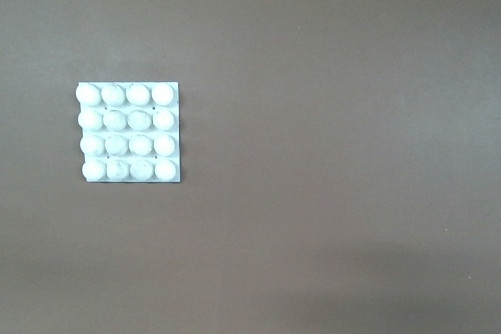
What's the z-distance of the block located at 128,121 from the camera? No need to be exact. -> About 49 centimeters
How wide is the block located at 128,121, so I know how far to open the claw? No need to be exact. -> About 13 centimeters
